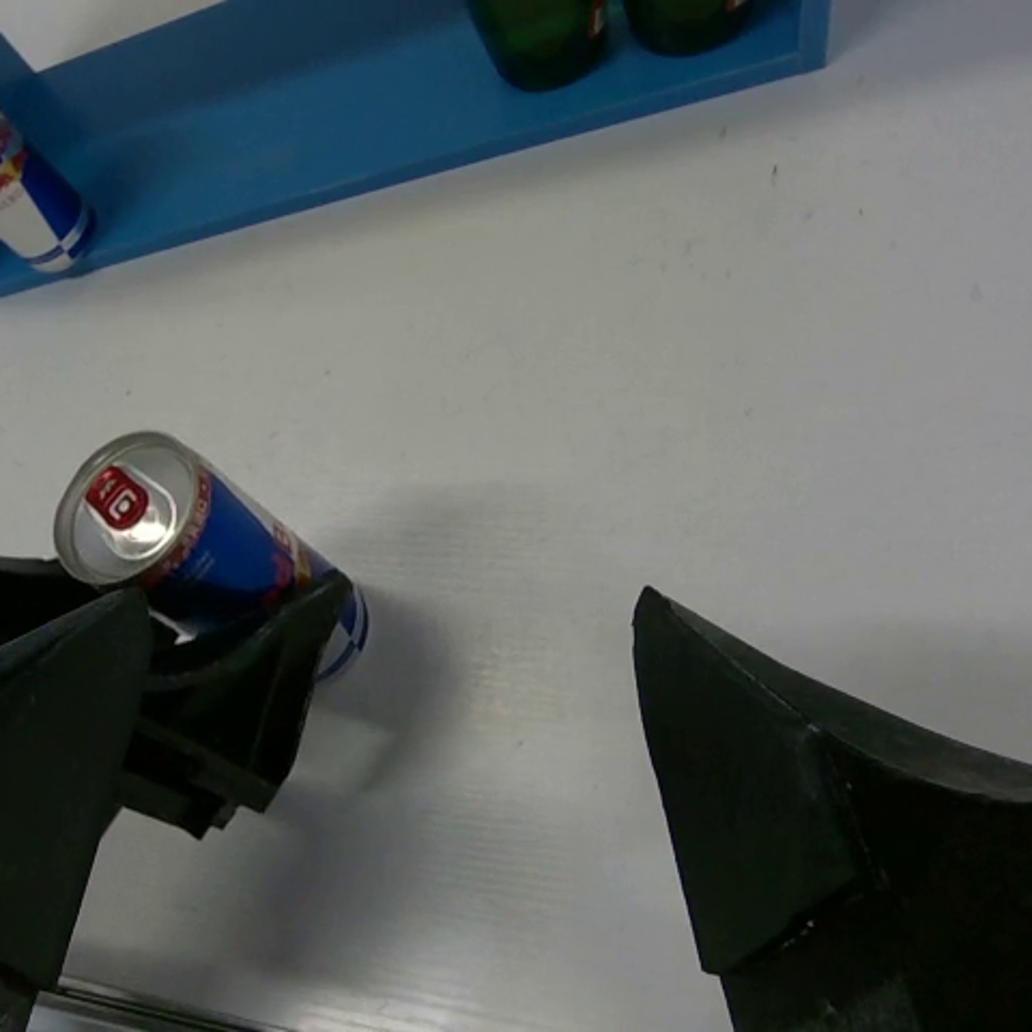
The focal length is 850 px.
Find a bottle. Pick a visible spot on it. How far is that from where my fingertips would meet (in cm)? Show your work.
Where the fingertips would meet: pixel (387, 616), depth: about 14.9 cm
Bottle: pixel (545, 44), depth: about 40.8 cm
Ahead = object depth - fingertip depth = 40.8 - 14.9 = 25.9 cm
Right of the fingertips: about 6.7 cm
Down from the fingertips: about -24.6 cm
Total distance = sqrt(ahead^2 + right^2 + down^2) = sqrt(25.9^2 + 6.7^2 + (-24.6)^2) = 36.3 cm
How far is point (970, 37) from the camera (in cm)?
37.2
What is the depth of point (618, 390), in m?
0.36
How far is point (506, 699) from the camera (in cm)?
32.8
